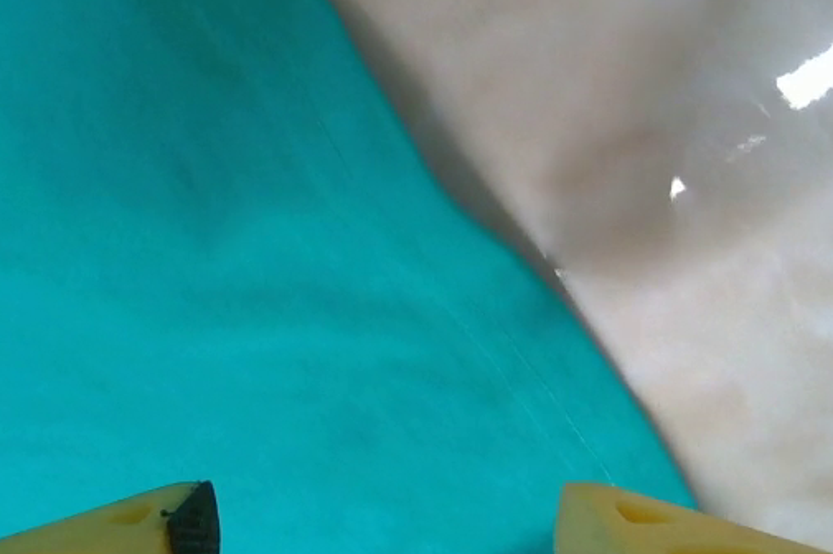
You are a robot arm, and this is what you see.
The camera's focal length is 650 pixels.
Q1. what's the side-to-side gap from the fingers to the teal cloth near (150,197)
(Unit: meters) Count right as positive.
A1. -0.043

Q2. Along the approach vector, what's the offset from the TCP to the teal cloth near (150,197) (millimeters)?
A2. 44

